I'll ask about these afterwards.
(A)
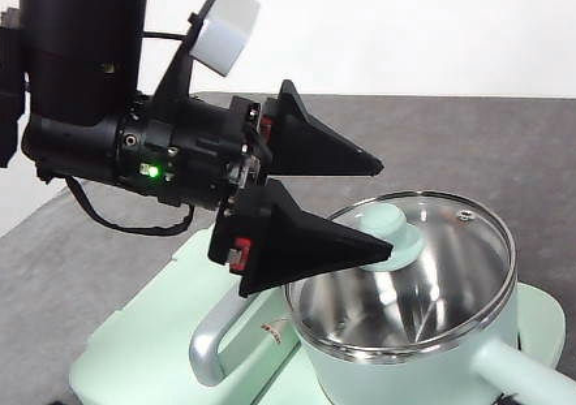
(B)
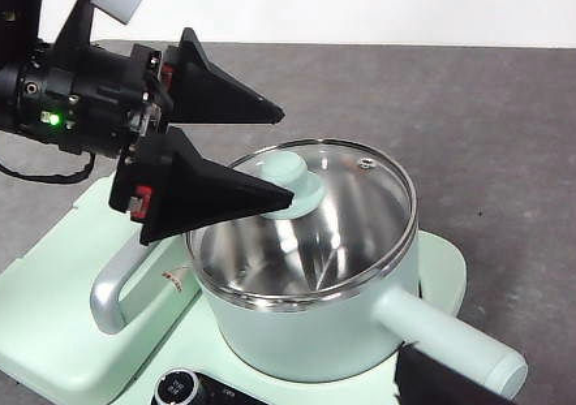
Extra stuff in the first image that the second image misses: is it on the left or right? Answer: Left.
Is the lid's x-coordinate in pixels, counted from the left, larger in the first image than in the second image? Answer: Yes.
